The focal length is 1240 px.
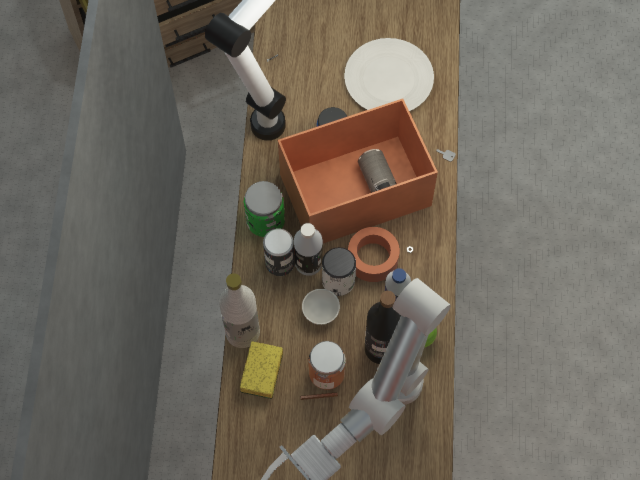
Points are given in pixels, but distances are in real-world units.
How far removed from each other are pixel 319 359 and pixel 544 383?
1242 mm

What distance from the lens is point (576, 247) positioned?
3.814m

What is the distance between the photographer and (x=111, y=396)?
2.917 m

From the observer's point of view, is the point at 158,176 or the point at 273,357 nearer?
the point at 273,357

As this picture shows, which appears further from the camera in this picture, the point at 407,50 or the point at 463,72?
the point at 463,72

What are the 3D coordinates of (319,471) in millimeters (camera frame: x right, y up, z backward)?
(-1, -438, -2343)

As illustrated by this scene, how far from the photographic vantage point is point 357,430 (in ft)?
7.682

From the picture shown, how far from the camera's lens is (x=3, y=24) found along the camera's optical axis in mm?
4157

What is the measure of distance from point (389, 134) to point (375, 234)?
27.0cm

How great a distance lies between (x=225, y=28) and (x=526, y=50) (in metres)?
1.895

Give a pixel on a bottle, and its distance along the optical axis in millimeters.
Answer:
[380,326], 2523 millimeters

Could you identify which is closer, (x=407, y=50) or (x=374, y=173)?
(x=374, y=173)

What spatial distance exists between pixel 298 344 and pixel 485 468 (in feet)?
3.438

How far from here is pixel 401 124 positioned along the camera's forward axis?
2.863m

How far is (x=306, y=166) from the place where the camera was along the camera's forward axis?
9.511 ft

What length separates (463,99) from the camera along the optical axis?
4.031 meters

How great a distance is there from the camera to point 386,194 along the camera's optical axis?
8.904 feet

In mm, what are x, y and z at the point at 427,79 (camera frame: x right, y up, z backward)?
(259, 387, -2987)
